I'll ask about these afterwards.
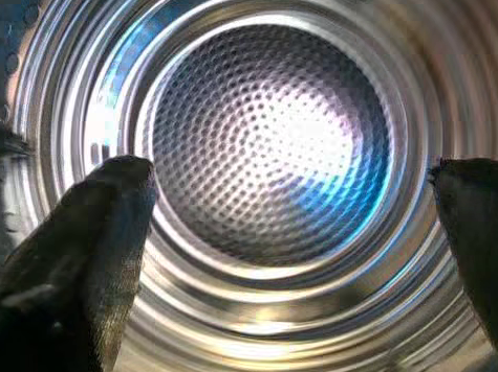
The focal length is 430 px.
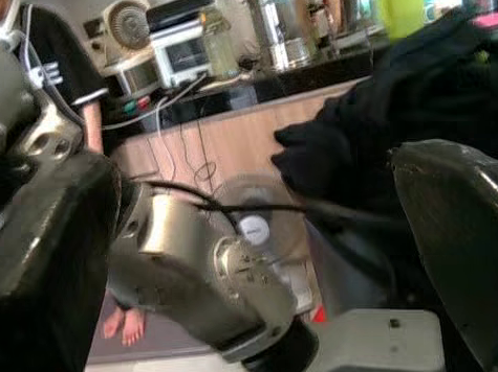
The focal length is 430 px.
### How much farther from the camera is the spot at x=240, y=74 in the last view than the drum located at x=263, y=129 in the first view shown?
0.682 m

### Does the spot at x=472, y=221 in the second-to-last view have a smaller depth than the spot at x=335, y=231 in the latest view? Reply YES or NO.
YES

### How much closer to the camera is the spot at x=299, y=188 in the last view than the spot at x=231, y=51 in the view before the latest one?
0.134 m

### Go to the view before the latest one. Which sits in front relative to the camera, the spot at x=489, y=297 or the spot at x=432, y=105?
The spot at x=489, y=297

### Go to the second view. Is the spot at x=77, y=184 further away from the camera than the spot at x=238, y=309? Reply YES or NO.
NO

